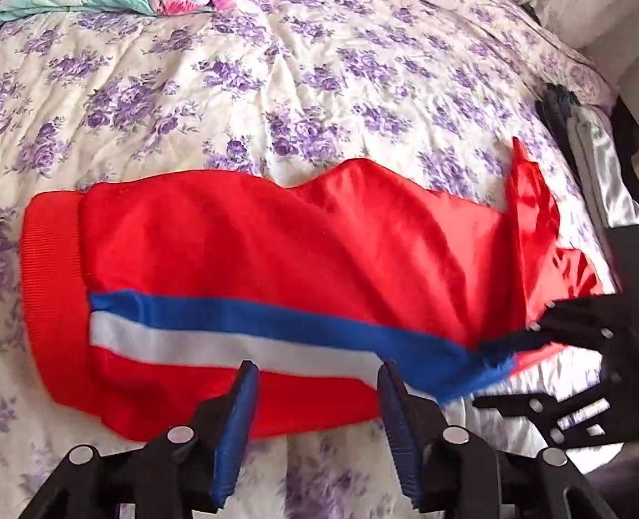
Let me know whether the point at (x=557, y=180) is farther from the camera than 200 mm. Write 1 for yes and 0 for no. 1
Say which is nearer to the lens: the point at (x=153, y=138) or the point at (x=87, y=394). The point at (x=87, y=394)
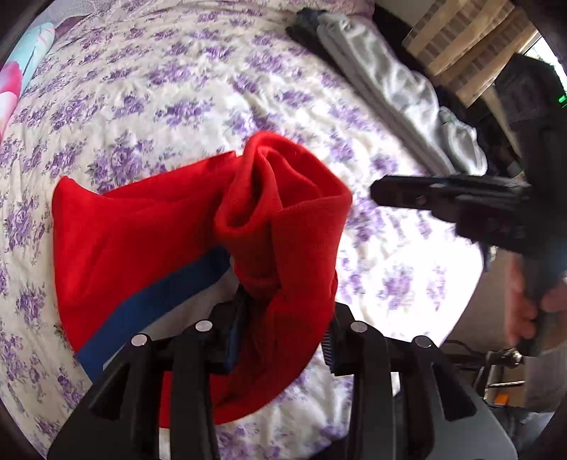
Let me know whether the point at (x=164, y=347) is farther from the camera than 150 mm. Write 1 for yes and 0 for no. 0
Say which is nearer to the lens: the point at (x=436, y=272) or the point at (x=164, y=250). The point at (x=164, y=250)
